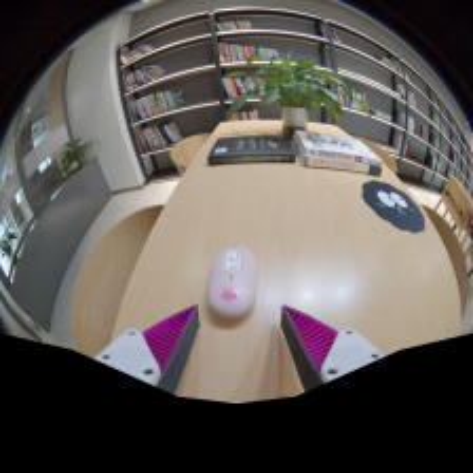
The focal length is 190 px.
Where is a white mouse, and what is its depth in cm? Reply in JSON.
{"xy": [233, 286], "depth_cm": 20.4}
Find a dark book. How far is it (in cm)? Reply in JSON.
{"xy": [235, 150], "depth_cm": 49.3}
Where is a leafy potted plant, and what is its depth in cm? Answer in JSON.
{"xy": [298, 87], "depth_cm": 39.7}
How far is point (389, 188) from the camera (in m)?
0.37
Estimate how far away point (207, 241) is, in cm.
30.4
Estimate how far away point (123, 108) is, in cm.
137.4
